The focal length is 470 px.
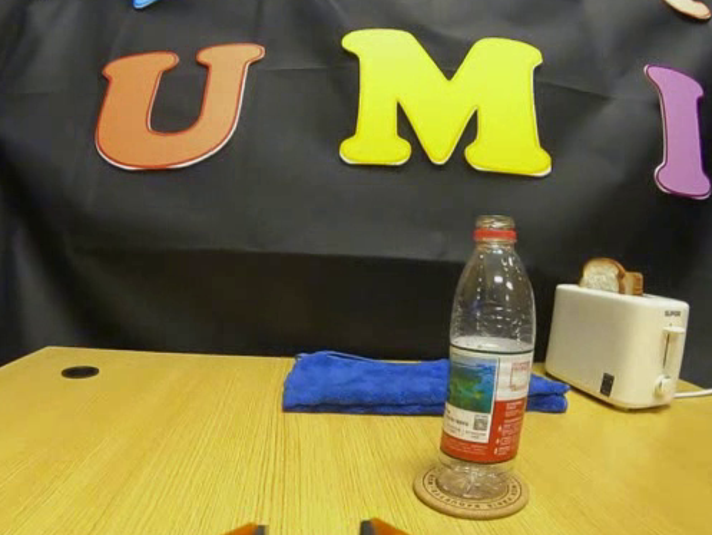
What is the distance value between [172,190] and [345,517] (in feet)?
1.907

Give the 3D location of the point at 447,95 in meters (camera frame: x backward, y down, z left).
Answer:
(-0.659, -0.311, -0.145)

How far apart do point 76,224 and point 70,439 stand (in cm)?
46.8

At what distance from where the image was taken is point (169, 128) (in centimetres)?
66.3

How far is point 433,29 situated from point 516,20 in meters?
0.160

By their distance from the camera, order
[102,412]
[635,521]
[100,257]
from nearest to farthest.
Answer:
[635,521]
[102,412]
[100,257]

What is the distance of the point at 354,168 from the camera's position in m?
0.655

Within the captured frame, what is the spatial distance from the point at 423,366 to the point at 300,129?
0.430m

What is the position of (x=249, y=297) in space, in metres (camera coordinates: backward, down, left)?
(-0.641, 0.047, 0.153)

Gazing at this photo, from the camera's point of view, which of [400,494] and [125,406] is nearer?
[400,494]

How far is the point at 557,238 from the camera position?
2.139 feet

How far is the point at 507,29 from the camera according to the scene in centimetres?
66.1

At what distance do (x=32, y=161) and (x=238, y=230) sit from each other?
0.430m

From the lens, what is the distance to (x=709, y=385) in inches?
25.28

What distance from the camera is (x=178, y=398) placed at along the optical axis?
0.439m

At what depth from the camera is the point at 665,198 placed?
0.644 m

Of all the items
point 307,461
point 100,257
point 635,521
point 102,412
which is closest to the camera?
point 635,521

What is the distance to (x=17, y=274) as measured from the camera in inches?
25.06

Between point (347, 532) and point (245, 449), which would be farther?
point (245, 449)

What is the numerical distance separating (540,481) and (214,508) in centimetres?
24.9

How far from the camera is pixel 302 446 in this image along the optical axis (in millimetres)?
353

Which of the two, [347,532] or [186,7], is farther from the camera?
[186,7]

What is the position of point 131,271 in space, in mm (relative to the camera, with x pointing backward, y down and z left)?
(-638, -3, 344)
